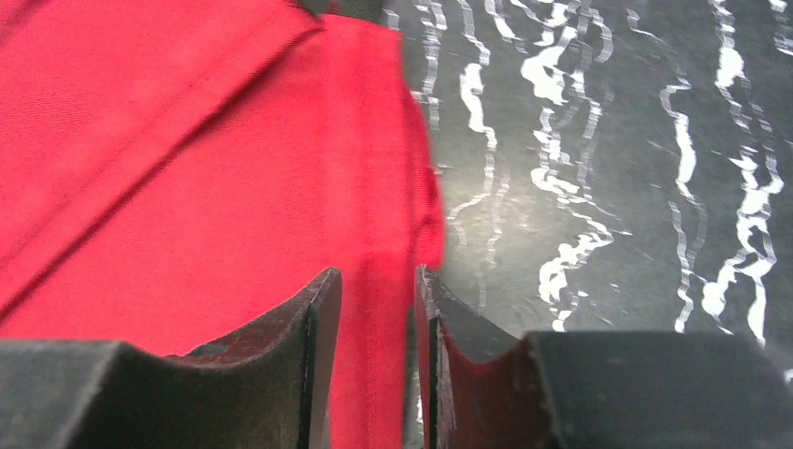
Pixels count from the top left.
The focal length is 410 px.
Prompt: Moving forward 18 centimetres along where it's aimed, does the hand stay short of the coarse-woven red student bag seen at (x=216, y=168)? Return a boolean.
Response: False

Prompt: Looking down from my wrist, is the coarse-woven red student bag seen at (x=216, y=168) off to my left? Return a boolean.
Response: True

